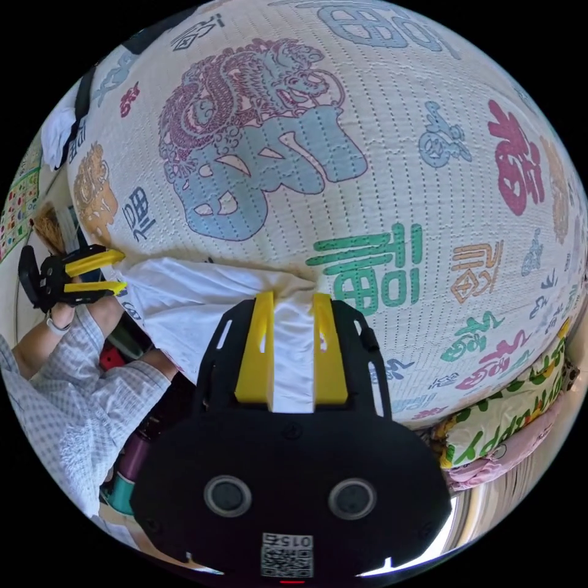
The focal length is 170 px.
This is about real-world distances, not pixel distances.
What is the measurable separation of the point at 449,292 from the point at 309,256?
0.483ft

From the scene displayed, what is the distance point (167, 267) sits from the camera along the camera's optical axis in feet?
0.55

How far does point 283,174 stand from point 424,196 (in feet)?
0.35

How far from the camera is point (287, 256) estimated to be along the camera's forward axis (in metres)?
0.14

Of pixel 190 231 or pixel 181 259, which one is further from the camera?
pixel 181 259

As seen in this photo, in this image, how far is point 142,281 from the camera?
0.18m

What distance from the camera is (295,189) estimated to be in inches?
4.36

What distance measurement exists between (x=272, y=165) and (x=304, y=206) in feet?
0.13

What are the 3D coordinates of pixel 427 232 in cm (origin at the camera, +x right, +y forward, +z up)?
(10.7, 10.8, 5.2)

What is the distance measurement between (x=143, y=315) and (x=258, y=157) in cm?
32.3

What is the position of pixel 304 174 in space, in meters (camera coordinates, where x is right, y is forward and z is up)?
(0.006, 0.104, 0.086)

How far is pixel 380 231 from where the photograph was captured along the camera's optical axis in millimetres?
118

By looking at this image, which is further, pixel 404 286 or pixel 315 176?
pixel 404 286

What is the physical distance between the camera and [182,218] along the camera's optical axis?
0.13 meters

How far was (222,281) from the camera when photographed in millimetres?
165

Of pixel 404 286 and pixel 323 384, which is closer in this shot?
pixel 323 384

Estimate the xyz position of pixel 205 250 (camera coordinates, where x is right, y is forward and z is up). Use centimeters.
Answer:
(-8.8, 15.2, 4.5)

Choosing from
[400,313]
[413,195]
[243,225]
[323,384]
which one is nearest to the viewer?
[323,384]

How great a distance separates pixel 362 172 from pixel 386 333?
6.28 inches

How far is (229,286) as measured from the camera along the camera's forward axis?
0.17 m

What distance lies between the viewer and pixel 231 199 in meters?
0.12

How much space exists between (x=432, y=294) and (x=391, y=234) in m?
0.08

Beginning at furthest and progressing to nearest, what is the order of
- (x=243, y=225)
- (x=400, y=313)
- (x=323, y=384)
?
(x=400, y=313), (x=243, y=225), (x=323, y=384)
